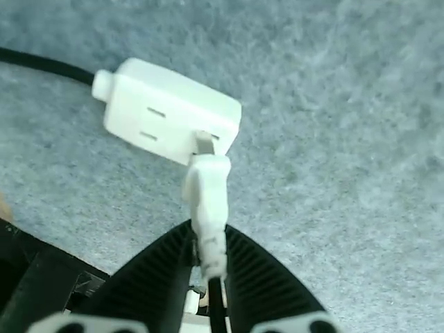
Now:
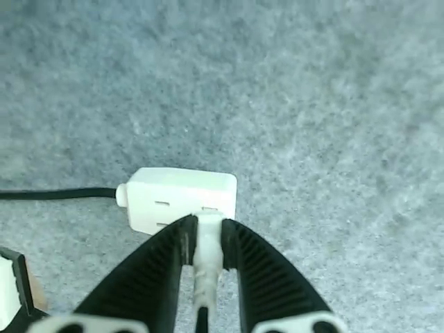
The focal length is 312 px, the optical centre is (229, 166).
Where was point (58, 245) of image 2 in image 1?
[18, 149]
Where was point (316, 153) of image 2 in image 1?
[353, 62]
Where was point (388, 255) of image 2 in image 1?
[405, 203]
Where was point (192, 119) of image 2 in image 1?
out of view
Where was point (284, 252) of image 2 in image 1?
[287, 187]
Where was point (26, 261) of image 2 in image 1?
out of view
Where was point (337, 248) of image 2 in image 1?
[349, 189]
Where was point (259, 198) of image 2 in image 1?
[268, 115]
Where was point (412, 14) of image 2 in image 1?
out of view
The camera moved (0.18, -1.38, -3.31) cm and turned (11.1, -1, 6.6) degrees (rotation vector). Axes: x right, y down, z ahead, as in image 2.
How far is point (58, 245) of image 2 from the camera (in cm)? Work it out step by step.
Match in image 1: (18, 149)
Lens distortion: small
Corrected for the turn = (18, 149) rotated by (-11.1, 1, -6.6) degrees = (26, 234)
Shift in x = 26 - 58 = -32 px
Pixels from centre = 26 - 229 = -203 px
Depth = (focal length * move right - pixels from centre * move ahead) / shift = (312 * 0.18 - (-203) * (-3.31)) / (-32) = (56.16 - 671.93) / (-32) = -615.77 / (-32) = 19.2 cm
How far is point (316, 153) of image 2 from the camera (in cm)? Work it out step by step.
Match in image 1: (353, 62)
Lens distortion: small
Corrected for the turn = (353, 62) rotated by (-11.1, 1, -6.6) degrees = (344, 112)
Shift in y = 112 - 153 = -41 px
Pixels from centre = 112 - 166 = -54 px
Depth = (focal length * move down - pixels from centre * move ahead) / shift = (312 * (-1.38) - (-54) * (-3.31)) / (-41) = (-430.56 - 178.74) / (-41) = -609.3 / (-41) = 14.9 cm
